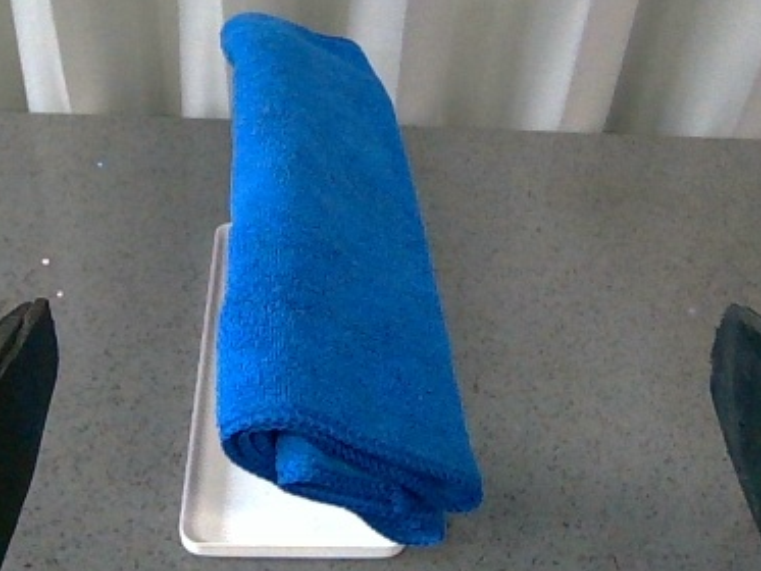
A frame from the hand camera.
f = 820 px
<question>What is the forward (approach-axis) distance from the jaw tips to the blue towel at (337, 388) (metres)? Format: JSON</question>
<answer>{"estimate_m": 0.144}</answer>
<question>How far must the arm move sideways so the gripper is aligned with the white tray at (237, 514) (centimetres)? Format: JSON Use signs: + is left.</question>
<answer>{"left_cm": 4.0}</answer>
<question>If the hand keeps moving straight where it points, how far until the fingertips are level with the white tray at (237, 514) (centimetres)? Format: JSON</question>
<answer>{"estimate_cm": 17.4}</answer>
